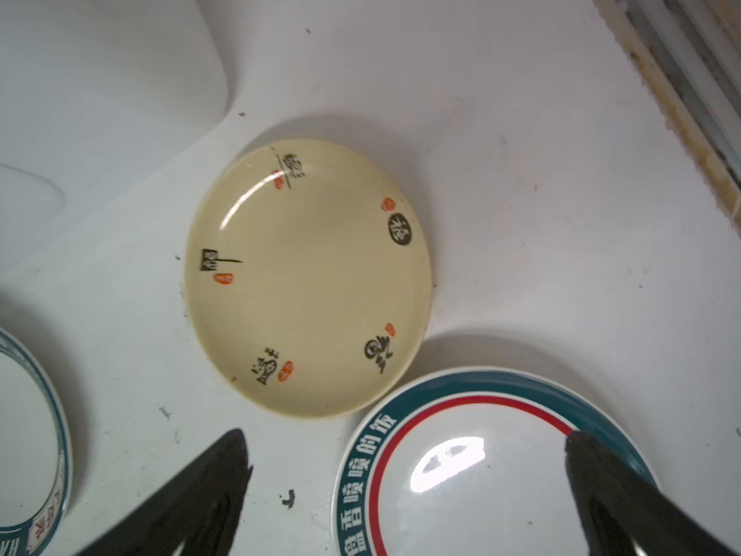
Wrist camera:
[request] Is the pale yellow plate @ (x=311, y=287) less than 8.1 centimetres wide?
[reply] No.
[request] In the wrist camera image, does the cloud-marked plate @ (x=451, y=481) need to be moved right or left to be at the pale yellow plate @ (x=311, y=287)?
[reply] Left.
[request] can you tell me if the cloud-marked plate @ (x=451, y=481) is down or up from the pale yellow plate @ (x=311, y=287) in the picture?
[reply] Down.
